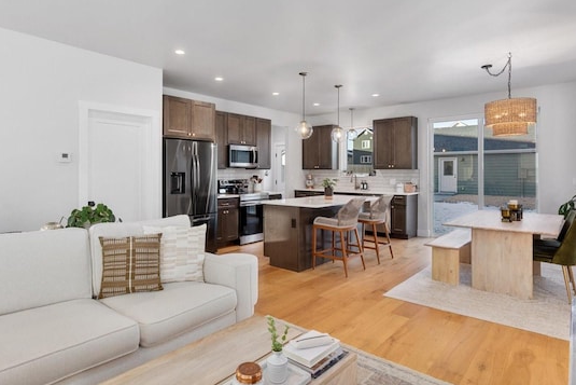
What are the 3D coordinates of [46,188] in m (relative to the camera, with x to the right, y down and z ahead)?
(-2.56, -0.05, 3.48)

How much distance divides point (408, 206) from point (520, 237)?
3044mm

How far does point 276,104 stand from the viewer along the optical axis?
6.95m

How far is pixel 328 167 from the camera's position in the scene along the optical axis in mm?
7782

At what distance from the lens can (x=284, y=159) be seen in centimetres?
807

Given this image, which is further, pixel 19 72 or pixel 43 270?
pixel 19 72

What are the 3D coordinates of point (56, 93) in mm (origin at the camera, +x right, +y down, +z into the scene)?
(-2471, -1057, 3480)

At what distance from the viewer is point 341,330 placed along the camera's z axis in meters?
2.86

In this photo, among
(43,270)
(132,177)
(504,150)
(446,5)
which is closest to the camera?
(43,270)

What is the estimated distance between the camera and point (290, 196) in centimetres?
800

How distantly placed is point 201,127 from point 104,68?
5.30 ft

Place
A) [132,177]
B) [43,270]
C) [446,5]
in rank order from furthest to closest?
1. [132,177]
2. [446,5]
3. [43,270]

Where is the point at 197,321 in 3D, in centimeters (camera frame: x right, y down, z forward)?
(-59, 83, 218)

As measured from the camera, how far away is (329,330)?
2.85 metres

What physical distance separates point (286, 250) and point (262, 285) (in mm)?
764

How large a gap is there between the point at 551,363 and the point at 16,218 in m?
4.67

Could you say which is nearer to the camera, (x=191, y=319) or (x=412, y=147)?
(x=191, y=319)

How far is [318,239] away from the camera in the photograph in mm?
4780

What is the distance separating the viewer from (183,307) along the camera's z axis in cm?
212

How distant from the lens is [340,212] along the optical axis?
169 inches

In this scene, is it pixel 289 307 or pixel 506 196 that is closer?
pixel 289 307

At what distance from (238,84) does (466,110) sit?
415cm

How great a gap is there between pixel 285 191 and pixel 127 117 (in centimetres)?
440
